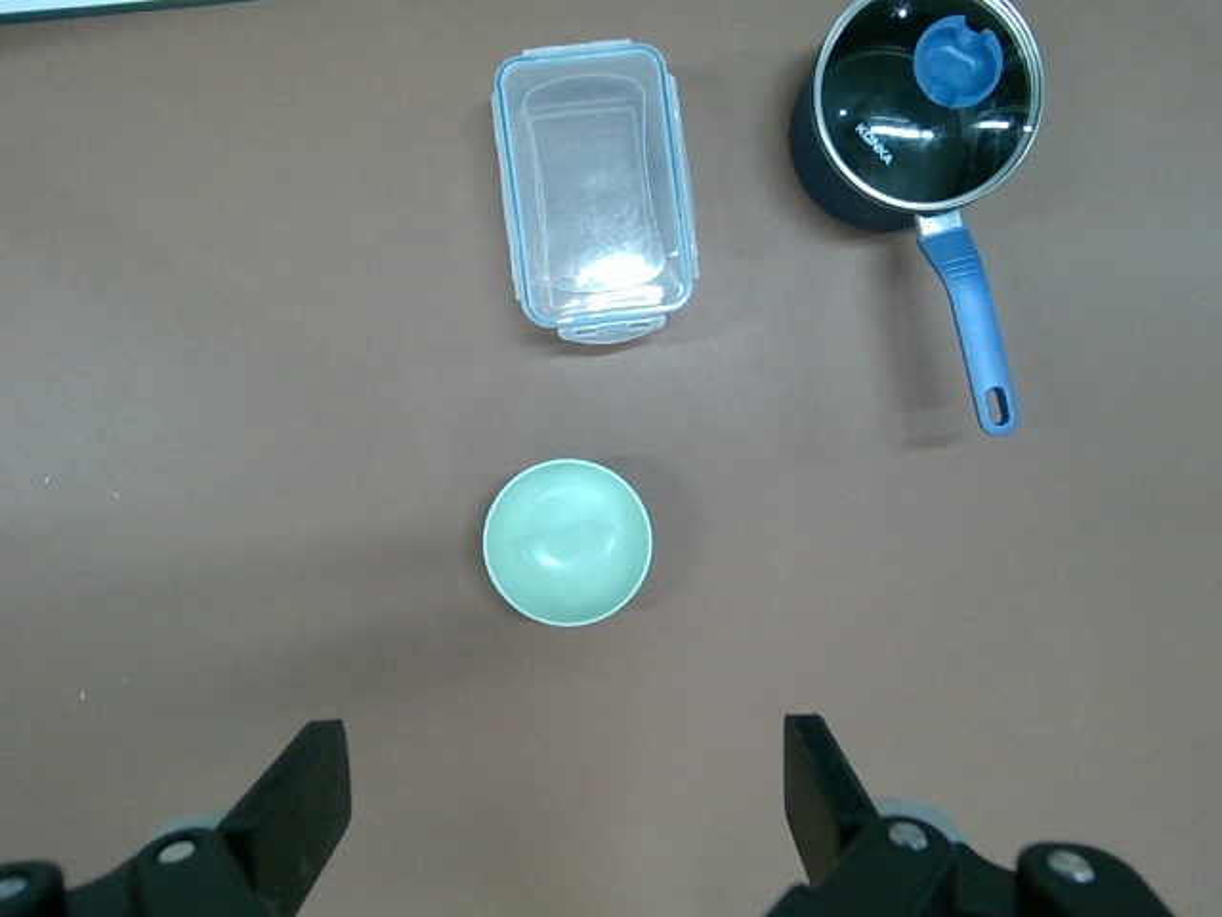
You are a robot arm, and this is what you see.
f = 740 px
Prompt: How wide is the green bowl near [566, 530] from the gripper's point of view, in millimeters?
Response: I'd put it at 139 millimeters.

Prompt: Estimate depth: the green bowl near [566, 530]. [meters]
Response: Close to 0.628 meters.

